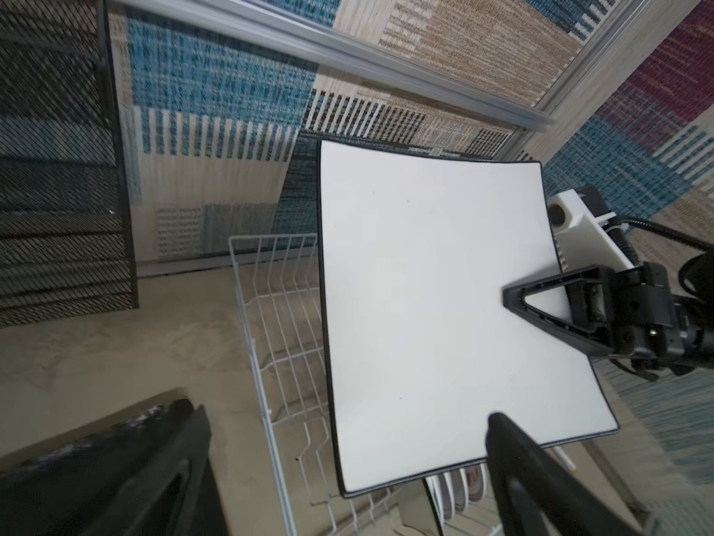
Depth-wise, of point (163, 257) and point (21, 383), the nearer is point (21, 383).
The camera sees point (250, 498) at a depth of 37.4 cm.
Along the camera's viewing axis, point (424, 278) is 22.3 cm out.
